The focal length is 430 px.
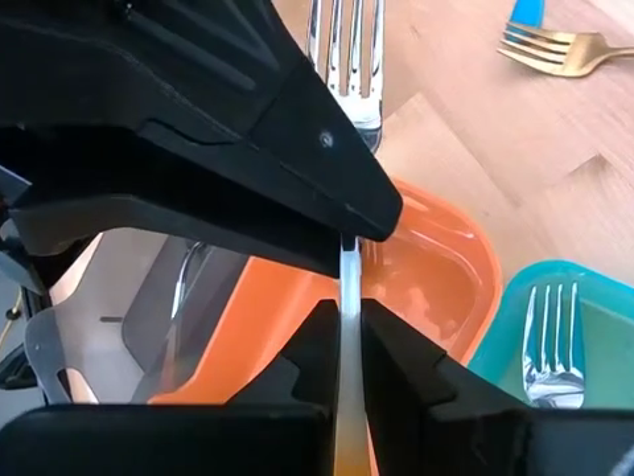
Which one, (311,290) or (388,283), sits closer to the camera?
(388,283)

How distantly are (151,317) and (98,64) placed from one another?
331 mm

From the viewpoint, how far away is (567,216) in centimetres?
22.5

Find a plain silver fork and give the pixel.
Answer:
(355, 106)

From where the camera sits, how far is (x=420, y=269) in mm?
257

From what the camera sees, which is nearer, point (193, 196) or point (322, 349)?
point (322, 349)

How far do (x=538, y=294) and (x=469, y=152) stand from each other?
0.314ft

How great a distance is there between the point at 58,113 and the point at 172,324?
288 millimetres

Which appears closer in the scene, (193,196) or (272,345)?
(193,196)

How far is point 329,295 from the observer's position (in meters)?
0.287

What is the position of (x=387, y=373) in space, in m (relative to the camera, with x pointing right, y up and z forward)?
(0.012, -0.024, 0.075)

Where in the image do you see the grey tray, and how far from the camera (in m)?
[151, 324], 0.364 m

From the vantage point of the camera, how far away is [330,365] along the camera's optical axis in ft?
0.227

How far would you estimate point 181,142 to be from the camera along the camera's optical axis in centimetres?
8.2

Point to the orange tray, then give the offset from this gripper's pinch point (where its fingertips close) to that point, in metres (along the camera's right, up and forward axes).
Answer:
[440,270], offset (0.065, 0.001, 0.142)

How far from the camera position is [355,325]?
0.095m

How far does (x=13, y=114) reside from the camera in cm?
7.2

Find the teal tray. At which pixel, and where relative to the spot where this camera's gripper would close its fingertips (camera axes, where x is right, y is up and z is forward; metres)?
(618, 351), offset (0.136, -0.033, 0.094)

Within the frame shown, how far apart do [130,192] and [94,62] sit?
3.9 centimetres

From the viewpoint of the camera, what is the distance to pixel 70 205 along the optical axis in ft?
0.331

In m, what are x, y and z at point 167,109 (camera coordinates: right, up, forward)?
(-0.027, 0.023, 0.077)
